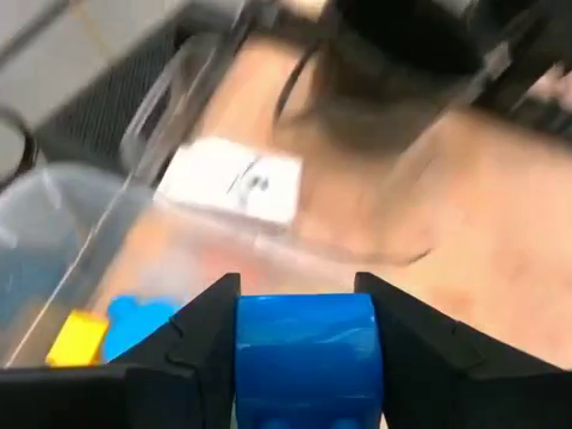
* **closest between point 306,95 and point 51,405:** point 51,405
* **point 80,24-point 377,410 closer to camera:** point 377,410
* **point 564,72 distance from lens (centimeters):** 49.5
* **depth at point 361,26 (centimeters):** 47.3
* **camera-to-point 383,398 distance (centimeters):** 8.4
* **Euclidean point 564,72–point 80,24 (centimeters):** 183.6
